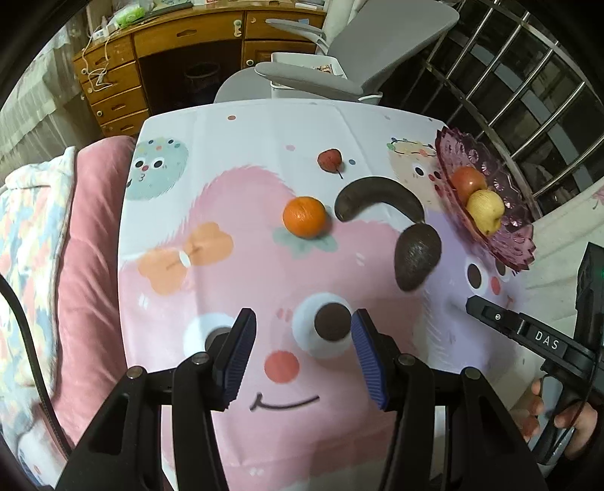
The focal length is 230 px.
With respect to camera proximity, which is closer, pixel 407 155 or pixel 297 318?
pixel 297 318

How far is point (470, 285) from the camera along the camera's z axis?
27.8 cm

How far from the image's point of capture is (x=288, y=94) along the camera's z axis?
0.512 meters

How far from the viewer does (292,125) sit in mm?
315

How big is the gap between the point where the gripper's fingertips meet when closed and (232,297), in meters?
0.113

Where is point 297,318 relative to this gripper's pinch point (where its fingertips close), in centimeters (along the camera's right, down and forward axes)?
(-0.3, 2.7, 9.5)

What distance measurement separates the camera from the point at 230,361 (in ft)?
0.254

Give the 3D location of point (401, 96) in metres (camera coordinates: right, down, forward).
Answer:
(0.405, -0.646, 0.710)

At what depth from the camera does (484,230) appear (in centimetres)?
24.9

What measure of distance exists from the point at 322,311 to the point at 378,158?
0.246 meters

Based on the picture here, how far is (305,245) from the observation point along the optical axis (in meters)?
0.252

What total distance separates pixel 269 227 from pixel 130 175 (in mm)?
217

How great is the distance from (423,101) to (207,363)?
0.936 m

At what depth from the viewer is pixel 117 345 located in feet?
1.089

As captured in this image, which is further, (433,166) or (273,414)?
(433,166)

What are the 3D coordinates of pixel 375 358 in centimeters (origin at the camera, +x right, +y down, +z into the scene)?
(2.9, 3.9, 7.9)

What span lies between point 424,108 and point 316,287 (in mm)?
804

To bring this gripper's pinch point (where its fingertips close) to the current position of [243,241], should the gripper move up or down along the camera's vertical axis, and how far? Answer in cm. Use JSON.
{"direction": "up", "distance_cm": 5.1}

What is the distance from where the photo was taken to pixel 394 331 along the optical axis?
23.7 cm

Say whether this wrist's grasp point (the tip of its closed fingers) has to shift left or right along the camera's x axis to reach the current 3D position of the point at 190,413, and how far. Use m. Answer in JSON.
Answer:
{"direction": "left", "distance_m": 0.031}

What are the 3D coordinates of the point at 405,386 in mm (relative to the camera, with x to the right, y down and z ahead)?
(36, 44, 64)

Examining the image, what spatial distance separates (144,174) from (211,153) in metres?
0.100

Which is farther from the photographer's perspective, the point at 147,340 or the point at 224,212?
the point at 224,212

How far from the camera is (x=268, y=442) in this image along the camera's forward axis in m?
0.176

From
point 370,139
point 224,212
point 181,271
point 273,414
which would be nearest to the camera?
point 273,414

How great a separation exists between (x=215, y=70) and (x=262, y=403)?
5.201 ft

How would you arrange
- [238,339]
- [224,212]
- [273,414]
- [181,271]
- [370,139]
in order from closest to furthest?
1. [238,339]
2. [273,414]
3. [181,271]
4. [224,212]
5. [370,139]
